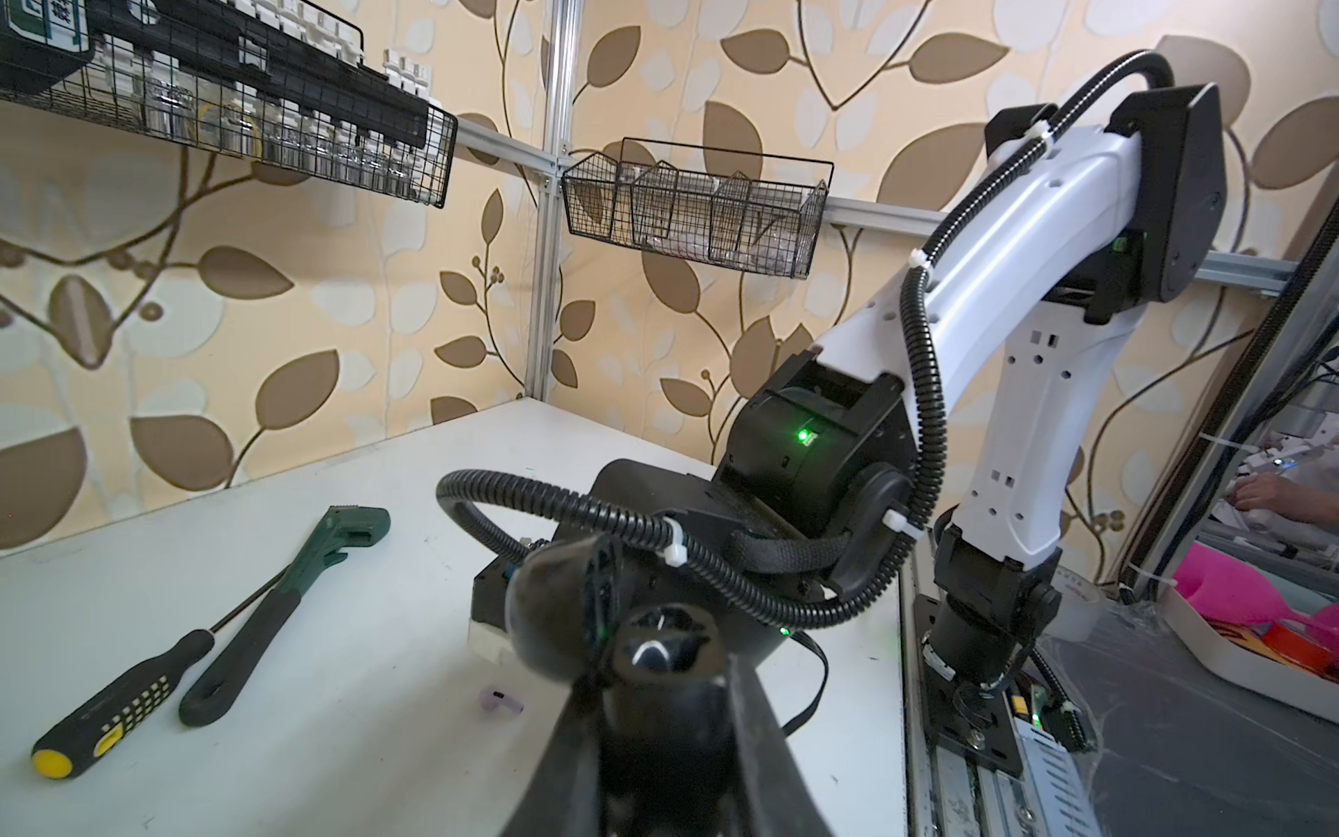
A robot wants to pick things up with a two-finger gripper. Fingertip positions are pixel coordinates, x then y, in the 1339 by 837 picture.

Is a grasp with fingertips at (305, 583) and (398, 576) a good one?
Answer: No

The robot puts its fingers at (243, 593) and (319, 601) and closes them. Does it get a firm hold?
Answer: Yes

